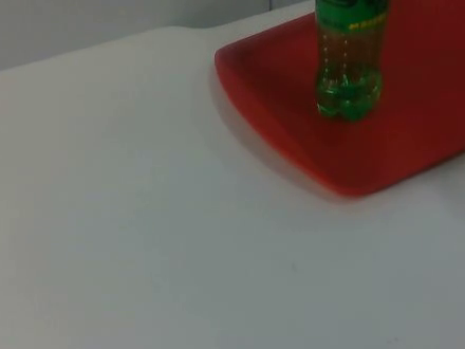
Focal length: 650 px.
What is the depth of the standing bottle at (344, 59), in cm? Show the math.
Physical size ≈ 5.3 cm
Opposite edges: (318, 59), (379, 59)
Size in pixels = 379 - 318 = 61 px
Depth = focal length × physical size / size in pixels = 650 × 5.3 / 61 = 56.5 cm
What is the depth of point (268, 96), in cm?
63.2
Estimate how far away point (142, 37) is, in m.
0.735
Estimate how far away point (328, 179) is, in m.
0.544
